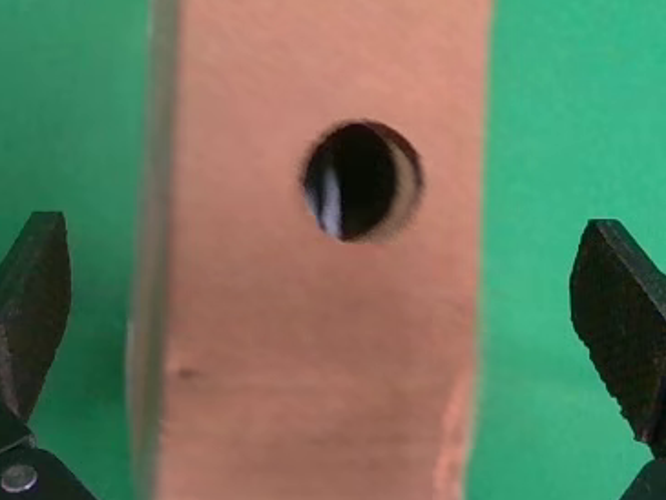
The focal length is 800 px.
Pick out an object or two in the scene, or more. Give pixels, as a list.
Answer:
- box (320, 20)

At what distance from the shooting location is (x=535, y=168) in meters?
0.378

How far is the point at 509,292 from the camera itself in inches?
14.84

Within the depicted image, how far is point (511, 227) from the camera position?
37.7cm

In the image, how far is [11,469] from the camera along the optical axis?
0.271 feet
